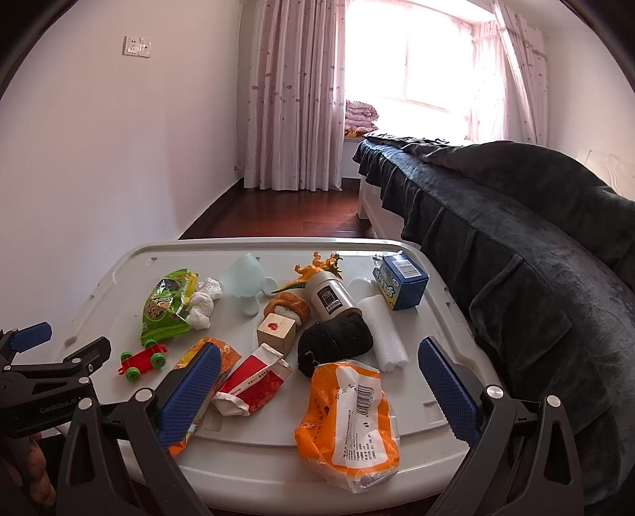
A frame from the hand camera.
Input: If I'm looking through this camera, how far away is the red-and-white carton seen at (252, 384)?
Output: The camera is 205 millimetres from the red-and-white carton seen at (252, 384).
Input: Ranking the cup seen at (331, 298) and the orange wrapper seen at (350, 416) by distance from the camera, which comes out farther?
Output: The cup is more distant.
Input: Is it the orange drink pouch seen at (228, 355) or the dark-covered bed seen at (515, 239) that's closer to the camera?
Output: Going with the orange drink pouch.
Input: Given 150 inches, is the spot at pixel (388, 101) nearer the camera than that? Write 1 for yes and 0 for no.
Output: 1
